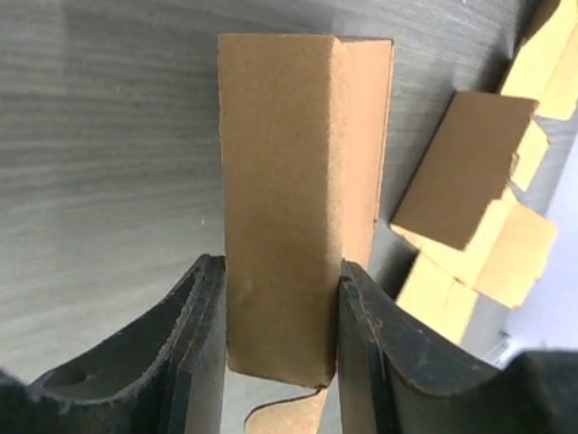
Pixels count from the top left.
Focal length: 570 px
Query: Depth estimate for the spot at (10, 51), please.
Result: roughly 0.144 m
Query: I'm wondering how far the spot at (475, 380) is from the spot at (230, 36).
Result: roughly 0.082 m
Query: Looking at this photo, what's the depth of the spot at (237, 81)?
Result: roughly 0.119 m
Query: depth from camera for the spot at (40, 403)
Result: roughly 0.043 m
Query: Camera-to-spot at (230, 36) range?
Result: roughly 0.117 m
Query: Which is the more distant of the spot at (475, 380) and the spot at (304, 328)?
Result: the spot at (304, 328)
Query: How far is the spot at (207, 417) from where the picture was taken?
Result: roughly 0.112 m
